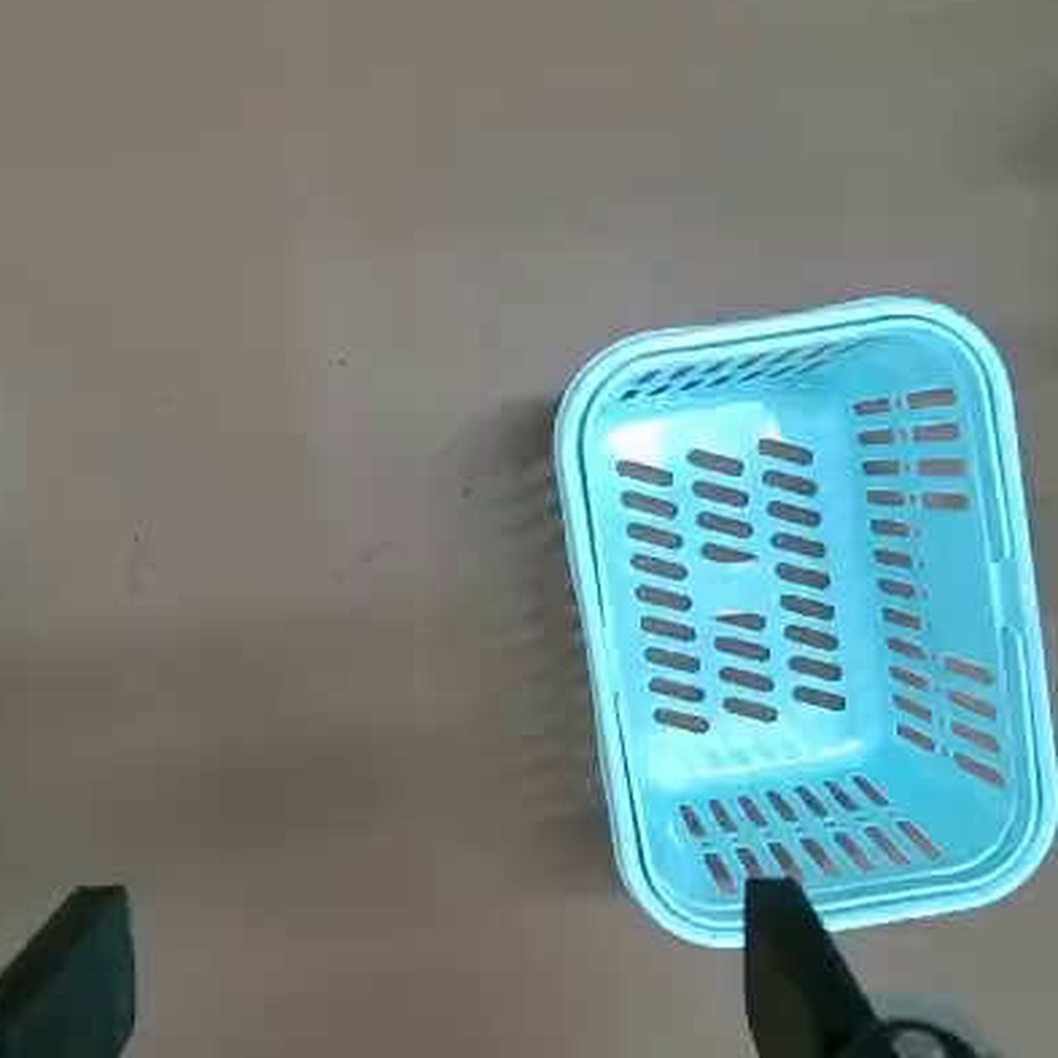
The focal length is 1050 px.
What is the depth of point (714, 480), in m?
0.595
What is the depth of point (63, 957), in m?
0.121
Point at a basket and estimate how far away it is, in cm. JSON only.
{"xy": [798, 504], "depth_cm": 59.6}
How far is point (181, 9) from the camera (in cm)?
57.6
